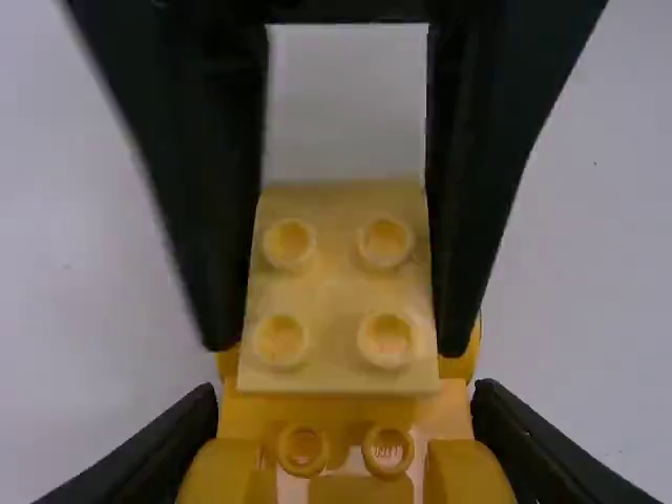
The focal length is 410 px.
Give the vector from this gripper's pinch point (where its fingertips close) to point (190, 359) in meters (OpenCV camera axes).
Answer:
(-0.041, -0.007, 0.012)

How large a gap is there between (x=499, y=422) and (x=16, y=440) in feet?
0.358

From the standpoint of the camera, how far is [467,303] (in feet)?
0.232

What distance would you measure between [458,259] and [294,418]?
1.72 inches

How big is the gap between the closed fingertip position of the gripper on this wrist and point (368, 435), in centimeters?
1.9

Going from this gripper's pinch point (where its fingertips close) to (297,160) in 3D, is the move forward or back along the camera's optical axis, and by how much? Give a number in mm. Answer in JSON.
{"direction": "forward", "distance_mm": 52}

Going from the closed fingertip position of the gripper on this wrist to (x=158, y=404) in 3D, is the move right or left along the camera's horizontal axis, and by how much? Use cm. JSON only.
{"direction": "left", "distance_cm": 4.7}

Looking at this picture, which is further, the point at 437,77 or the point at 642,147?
the point at 642,147

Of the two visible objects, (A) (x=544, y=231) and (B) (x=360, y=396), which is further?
(A) (x=544, y=231)

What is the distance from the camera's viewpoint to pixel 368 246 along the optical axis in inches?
3.21

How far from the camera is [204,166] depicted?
0.206 ft

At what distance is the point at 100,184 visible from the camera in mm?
138

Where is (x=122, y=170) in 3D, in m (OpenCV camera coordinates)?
(-0.078, -0.030, 0.142)

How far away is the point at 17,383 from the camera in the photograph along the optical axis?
10.3 cm

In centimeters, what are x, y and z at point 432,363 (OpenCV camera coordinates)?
(1.5, 1.9, 7.3)

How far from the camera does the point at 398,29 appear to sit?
7.68 inches

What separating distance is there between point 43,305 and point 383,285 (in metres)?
0.100

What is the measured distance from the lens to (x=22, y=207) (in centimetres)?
13.2

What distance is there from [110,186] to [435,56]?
11.2cm

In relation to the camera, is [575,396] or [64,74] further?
[64,74]

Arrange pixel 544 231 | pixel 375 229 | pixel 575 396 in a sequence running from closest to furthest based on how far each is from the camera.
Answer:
pixel 375 229, pixel 575 396, pixel 544 231

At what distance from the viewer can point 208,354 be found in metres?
0.108

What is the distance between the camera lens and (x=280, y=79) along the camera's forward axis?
0.172 metres

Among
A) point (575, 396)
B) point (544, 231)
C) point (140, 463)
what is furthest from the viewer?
point (544, 231)

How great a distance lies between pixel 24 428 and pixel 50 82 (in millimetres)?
140

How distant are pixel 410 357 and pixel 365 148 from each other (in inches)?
3.82

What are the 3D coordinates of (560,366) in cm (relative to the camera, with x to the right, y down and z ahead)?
(5.8, 3.0, 10.9)
